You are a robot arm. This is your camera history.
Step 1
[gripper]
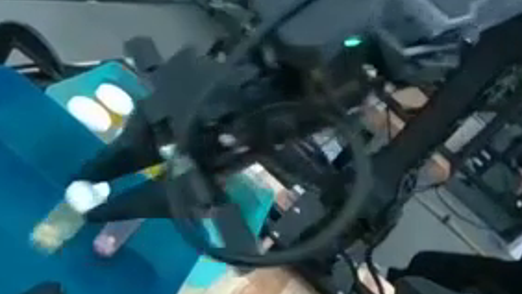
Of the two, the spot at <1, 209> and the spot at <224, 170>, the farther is the spot at <1, 209>.
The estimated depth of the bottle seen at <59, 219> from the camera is 42.4 centimetres.
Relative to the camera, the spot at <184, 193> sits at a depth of 36.9 centimetres.
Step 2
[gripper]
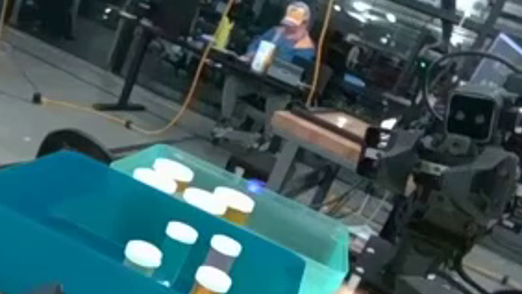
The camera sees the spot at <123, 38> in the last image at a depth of 457.5 centimetres.
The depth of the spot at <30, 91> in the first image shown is 54.7 centimetres.
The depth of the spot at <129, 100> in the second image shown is 468.3 centimetres.
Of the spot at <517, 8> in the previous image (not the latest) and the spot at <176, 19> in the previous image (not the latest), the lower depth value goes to the spot at <517, 8> in the previous image (not the latest).
